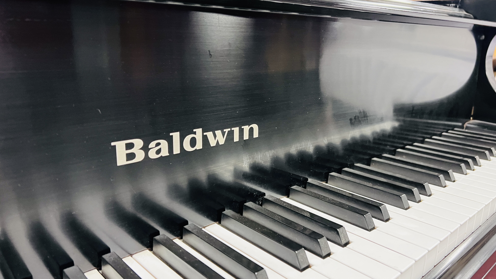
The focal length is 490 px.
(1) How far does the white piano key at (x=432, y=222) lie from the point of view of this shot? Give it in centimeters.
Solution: 39.7 centimeters
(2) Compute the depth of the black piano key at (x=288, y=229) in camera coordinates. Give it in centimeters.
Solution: 37.2 centimeters
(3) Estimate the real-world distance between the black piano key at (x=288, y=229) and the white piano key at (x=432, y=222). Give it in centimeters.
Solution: 12.0 centimeters
